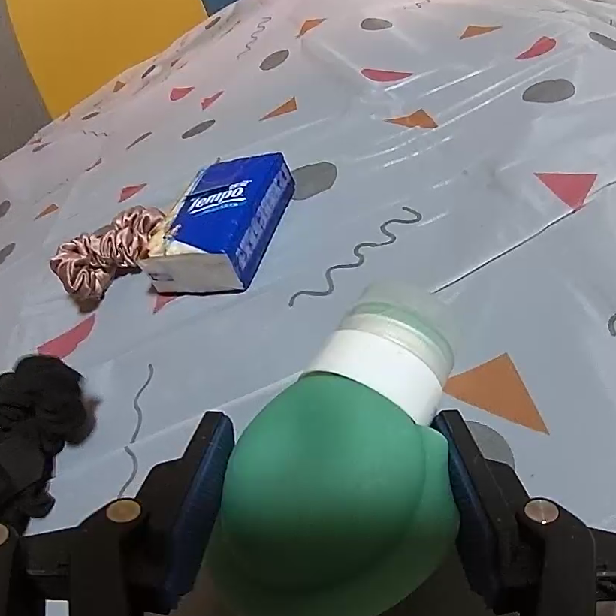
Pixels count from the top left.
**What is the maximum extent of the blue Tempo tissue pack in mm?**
About 83 millimeters

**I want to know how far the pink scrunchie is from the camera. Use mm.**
About 223 millimeters

